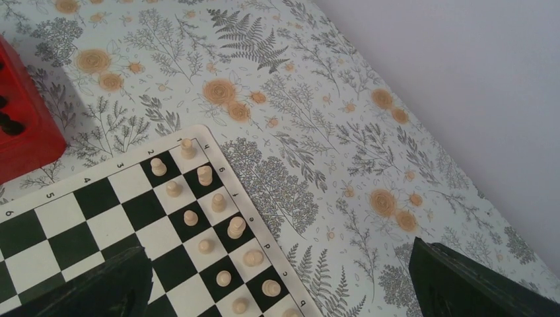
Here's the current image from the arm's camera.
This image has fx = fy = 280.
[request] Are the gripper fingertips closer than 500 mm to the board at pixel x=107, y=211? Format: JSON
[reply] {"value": true}
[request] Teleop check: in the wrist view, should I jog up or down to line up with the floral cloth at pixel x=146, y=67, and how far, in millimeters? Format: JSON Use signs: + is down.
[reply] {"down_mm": -20}
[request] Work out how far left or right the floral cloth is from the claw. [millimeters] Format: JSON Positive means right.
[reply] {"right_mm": -200}
